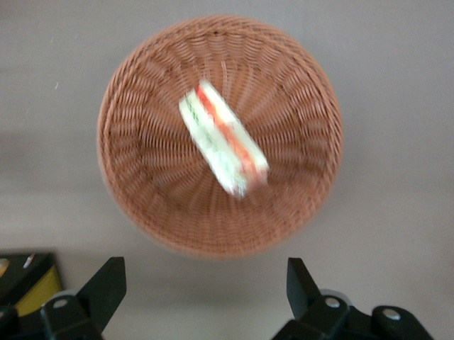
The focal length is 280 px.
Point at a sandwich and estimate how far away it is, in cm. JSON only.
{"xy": [223, 138], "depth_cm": 28.6}
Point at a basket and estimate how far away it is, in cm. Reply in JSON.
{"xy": [142, 191], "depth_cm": 37.1}
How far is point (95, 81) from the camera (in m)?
0.356
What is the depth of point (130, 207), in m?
0.351
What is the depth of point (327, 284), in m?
0.452
